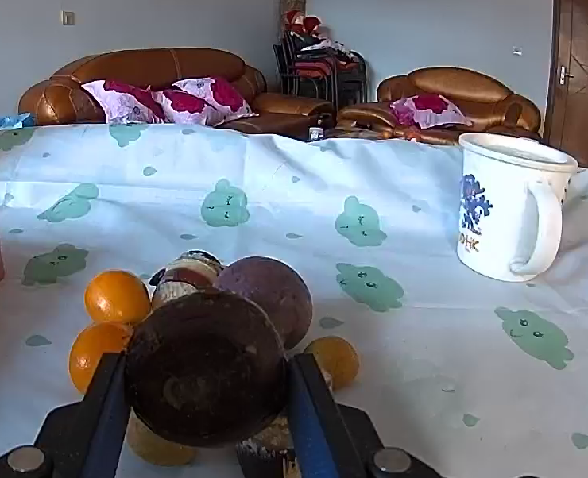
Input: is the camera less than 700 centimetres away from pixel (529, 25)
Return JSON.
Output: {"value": true}
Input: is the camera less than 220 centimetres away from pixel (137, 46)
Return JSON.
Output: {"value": false}
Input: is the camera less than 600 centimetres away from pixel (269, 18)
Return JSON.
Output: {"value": true}
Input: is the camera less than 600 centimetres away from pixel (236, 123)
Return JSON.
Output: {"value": true}
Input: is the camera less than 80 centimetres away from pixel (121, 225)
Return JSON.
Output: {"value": true}
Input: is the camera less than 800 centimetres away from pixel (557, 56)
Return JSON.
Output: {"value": true}
